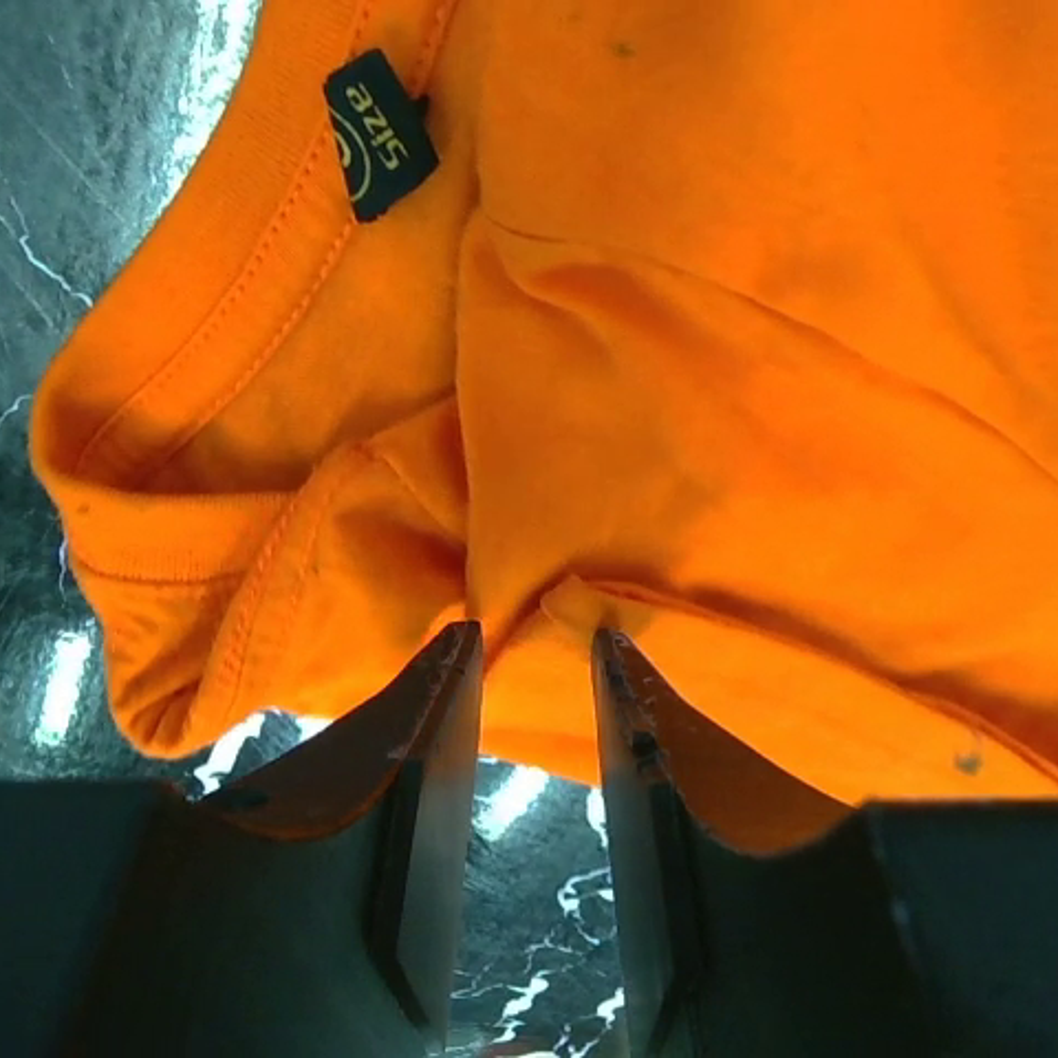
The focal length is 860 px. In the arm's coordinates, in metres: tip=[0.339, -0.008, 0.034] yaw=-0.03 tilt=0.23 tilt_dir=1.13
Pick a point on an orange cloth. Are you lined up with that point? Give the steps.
Orange cloth: at (796, 342)
Where the gripper would land: (535, 634)
Gap right in the picture ≈ 0.038 m
Gap up in the picture ≈ 0.052 m
Picture right, in the arm's axes = (cos(yaw), sin(yaw)) = (cos(-0.03), sin(-0.03)) = (1.000, -0.030)
Picture up, in the arm's axes = (-sin(yaw), cos(yaw)) = (0.030, 1.000)
Move = gap right × picture right + gap up × picture up = 0.038 × (1.000, -0.030) + 0.052 × (0.030, 1.000) = (0.040, 0.051) m
Target = tip + move = (0.339, -0.008) + (0.040, 0.051) = (0.379, 0.043) m
Length of the move = √(0.040² + 0.051²) = 0.065 m
Lined up (within 0.02 m)? 0.065 ≥ 0.02, so no
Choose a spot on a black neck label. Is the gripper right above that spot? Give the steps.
Black neck label: at (380, 126)
Where the gripper would land: (535, 634)
Gap right in the picture ≈ -0.019 m
Gap up in the picture ≈ 0.081 m
Picture right, in the arm's axes = (cos(yaw), sin(yaw)) = (cos(-0.03), sin(-0.03)) = (1.000, -0.030)
Picture up, in the arm's axes = (-sin(yaw), cos(yaw)) = (0.030, 1.000)
Move = gap right × picture right + gap up × picture up = -0.019 × (1.000, -0.030) + 0.081 × (0.030, 1.000) = (-0.017, 0.082) m
Target = tip + move = (0.339, -0.008) + (-0.017, 0.082) = (0.322, 0.074) m
Length of the move = √((-0.017)² + 0.082²) = 0.084 m
Lined up (within 0.02 m)? 0.084 ≥ 0.02, so no
